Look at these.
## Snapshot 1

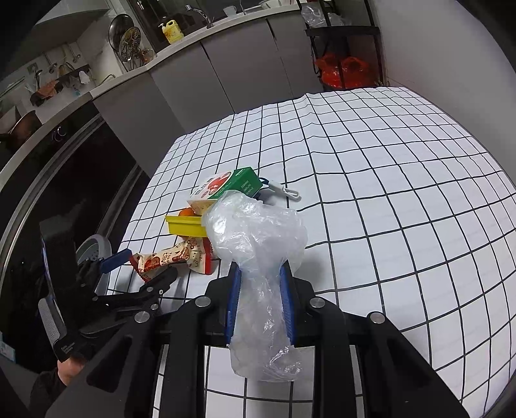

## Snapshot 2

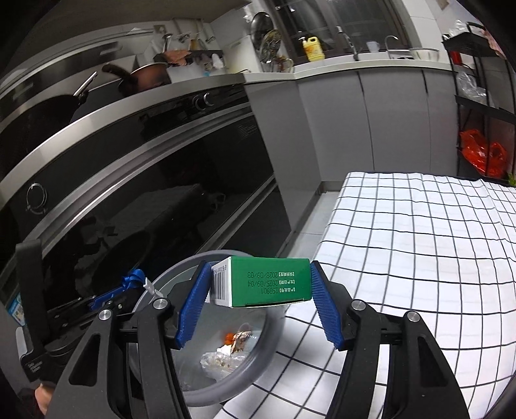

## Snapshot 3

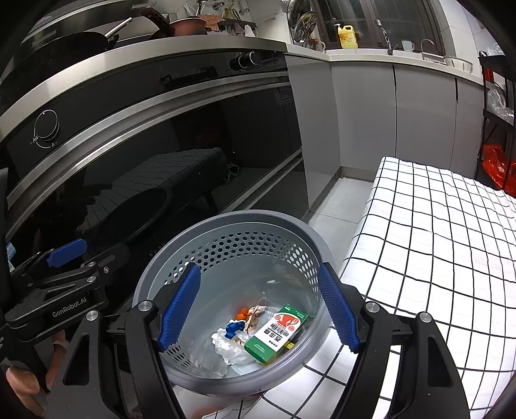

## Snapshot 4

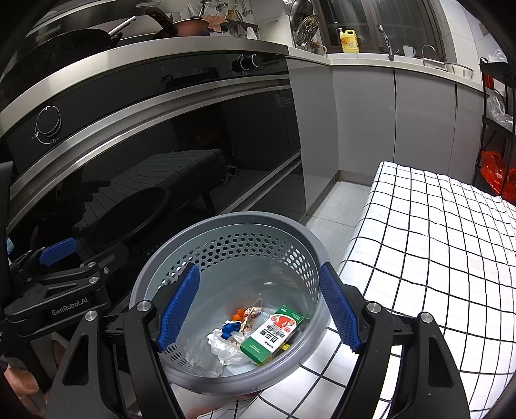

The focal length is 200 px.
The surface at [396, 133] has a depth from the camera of 79.7 centimetres.
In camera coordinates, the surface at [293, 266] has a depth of 30.9 centimetres.
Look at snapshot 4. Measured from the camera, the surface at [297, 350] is 13.8 centimetres away.
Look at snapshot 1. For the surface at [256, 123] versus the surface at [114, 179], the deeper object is the surface at [114, 179].
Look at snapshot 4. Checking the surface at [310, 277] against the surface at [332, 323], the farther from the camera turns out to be the surface at [310, 277].
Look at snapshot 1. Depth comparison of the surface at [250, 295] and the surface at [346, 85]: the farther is the surface at [346, 85].
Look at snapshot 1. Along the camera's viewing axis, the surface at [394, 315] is 11.8 centimetres out.
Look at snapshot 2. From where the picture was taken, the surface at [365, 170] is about 100.9 centimetres away.
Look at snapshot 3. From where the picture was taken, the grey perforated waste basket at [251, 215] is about 31.4 centimetres away.
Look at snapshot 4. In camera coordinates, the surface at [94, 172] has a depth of 22.3 centimetres.
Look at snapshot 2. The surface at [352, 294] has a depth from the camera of 21.6 centimetres.
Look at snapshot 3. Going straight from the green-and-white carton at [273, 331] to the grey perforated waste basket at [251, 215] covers 20.4 centimetres.
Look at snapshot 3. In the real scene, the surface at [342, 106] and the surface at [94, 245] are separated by 119.5 centimetres, point to point.
